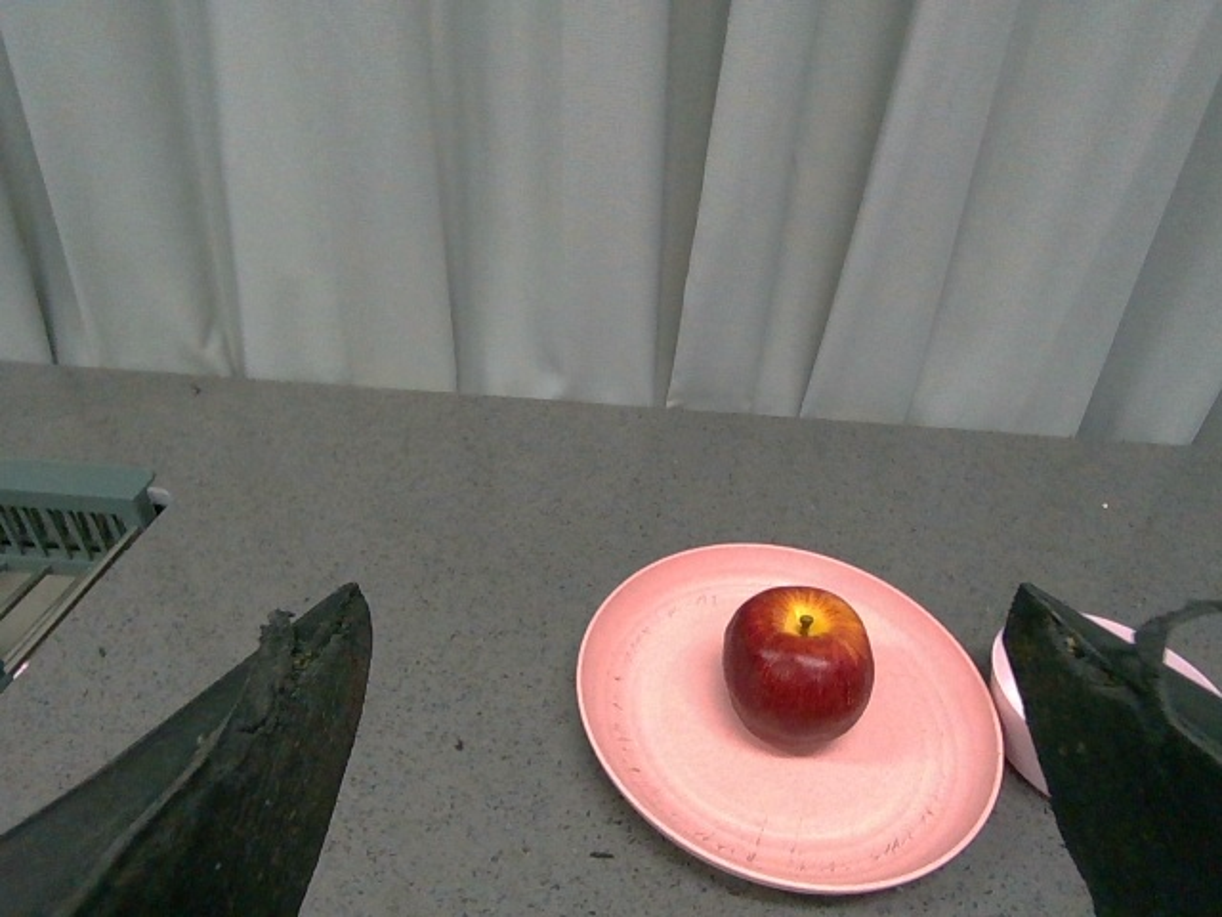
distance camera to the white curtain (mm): 613
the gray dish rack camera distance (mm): 586
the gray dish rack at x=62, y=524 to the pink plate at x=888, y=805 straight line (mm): 615
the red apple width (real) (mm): 73
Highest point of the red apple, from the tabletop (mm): 79
